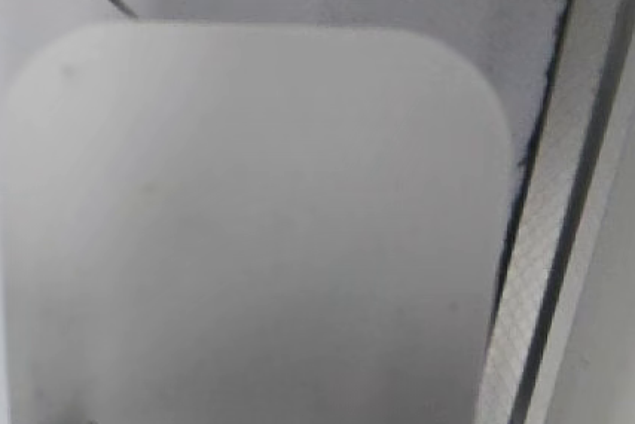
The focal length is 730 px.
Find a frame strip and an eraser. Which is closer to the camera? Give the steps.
Frame strip: at (568, 287), depth ~ 16.6 cm
Eraser: at (247, 348), depth ~ 9.0 cm
Compare the depths: 9.0 < 16.6
Closer: eraser
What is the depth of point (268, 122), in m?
0.084
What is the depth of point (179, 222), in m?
0.087
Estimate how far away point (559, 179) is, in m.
0.159
